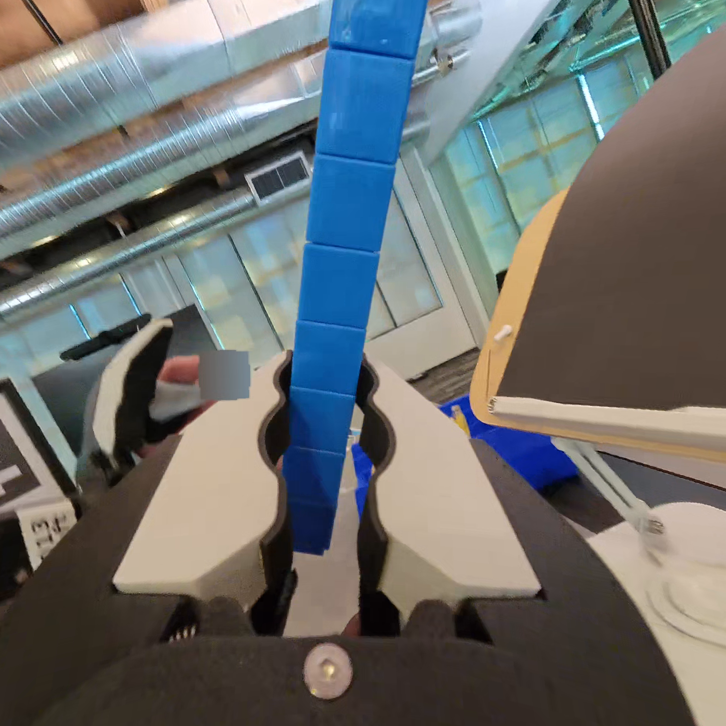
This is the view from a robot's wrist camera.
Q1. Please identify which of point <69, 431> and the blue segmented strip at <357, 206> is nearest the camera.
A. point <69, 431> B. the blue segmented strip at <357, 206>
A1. B

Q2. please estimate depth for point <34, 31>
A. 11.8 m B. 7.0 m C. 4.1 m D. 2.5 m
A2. D

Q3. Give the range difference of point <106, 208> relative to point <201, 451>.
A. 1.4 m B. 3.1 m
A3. B

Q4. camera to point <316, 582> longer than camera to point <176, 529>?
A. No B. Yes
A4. B

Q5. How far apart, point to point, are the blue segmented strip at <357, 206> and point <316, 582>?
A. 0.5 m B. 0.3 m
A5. A

